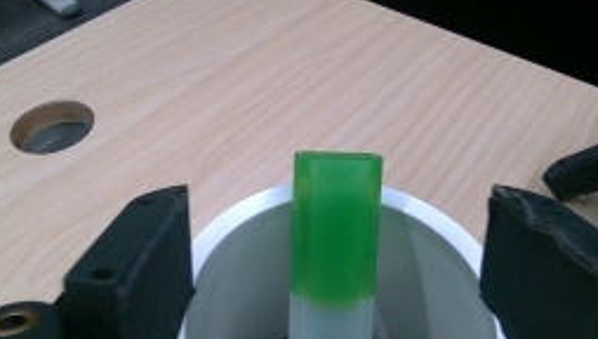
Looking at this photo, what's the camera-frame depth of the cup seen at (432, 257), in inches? 5.9 inches from the camera.
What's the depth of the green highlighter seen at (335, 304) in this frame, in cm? I'd estimate 13.9 centimeters.
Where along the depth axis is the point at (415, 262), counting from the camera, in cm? Looks like 15.6 centimeters.
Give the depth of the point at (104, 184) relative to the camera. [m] 0.281 meters, roughly.
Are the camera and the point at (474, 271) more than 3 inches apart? yes
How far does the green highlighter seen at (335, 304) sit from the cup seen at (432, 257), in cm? That's roughly 3.3 centimeters.
